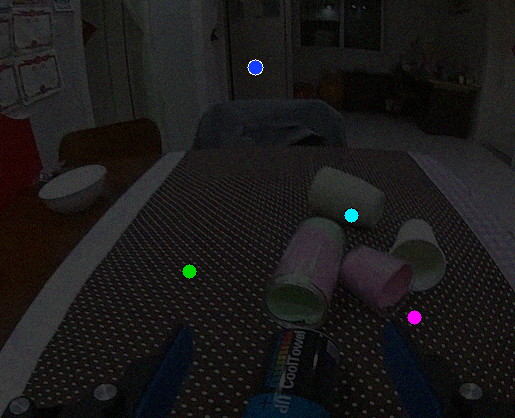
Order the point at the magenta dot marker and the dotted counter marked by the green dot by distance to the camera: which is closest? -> the point at the magenta dot marker
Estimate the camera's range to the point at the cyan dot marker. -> 0.469 metres
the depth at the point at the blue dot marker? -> 3.659 metres
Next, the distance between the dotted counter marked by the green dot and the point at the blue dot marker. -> 3.713 metres
